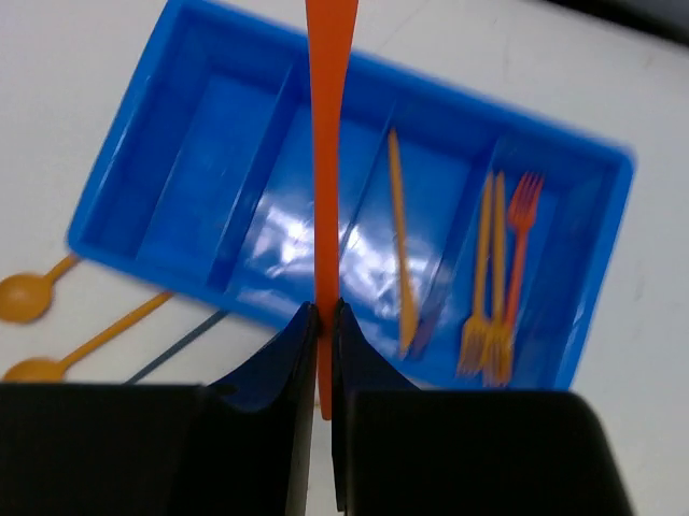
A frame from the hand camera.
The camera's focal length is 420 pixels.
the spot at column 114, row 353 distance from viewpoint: 13.8 in
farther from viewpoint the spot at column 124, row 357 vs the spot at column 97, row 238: the spot at column 124, row 357
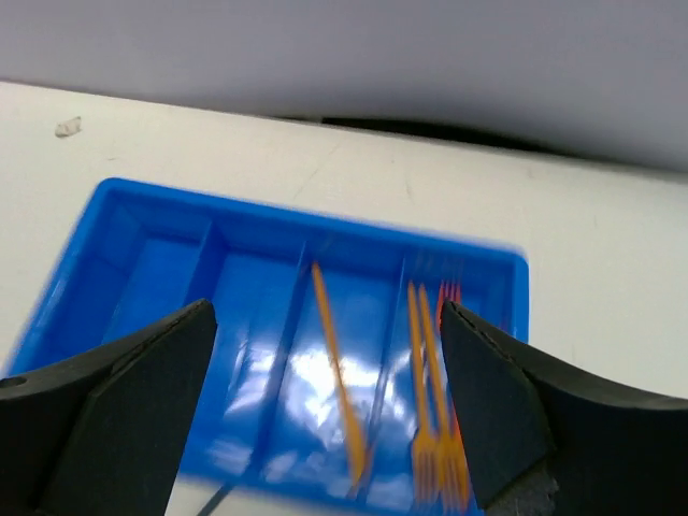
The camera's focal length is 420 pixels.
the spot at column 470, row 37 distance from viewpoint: 13.8 in
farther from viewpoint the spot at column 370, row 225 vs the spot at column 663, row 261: the spot at column 663, row 261
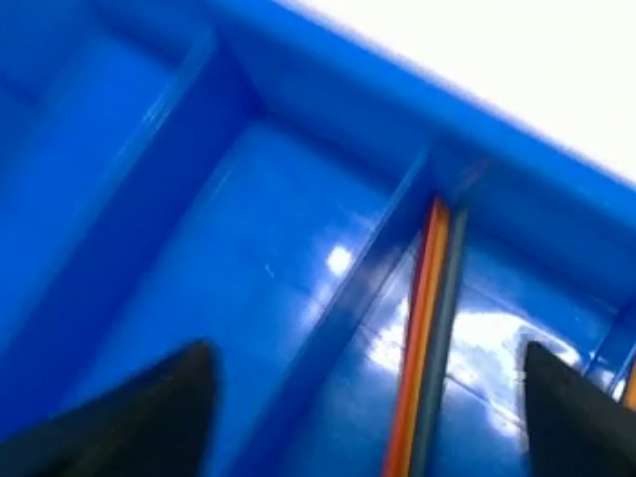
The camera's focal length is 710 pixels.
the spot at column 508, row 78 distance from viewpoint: 11.2 in
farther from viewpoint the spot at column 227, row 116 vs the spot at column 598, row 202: the spot at column 227, row 116
